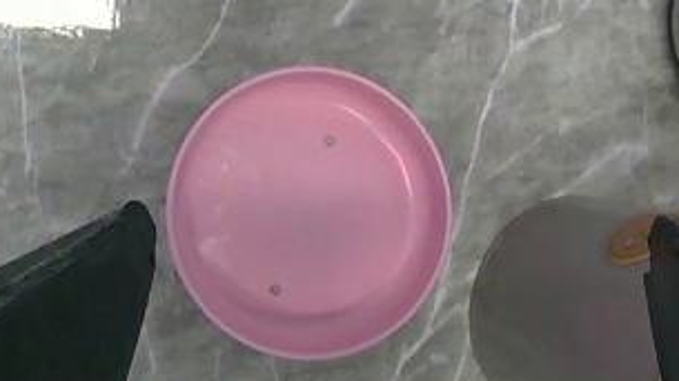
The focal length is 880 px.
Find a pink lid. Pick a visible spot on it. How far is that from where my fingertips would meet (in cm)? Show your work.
Where the fingertips would meet: at (396, 234), depth ~ 14.9 cm
Pink lid: at (308, 190), depth ~ 35.5 cm
Ahead = object depth - fingertip depth = 35.5 - 14.9 = 20.6 cm
Right of the fingertips ~ -4.4 cm
Down from the fingertips ~ 0.7 cm
Distance = sqrt(ahead**2 + right**2 + down**2) = sqrt(20.6**2 + (-4.4)**2 + 0.7**2) = 21.1 cm
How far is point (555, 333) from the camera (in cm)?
33.3
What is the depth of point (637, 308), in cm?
29.6
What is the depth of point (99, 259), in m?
0.128
